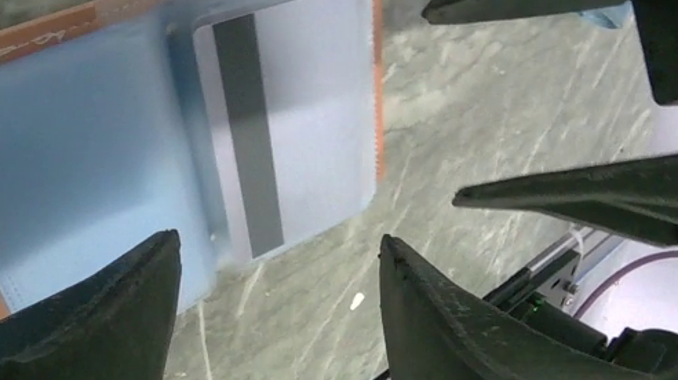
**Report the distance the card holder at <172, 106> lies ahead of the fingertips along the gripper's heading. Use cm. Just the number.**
3.6

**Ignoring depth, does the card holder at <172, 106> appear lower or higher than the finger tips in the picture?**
higher

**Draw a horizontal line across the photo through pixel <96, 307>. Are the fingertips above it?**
yes

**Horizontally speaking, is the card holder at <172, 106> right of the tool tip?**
no

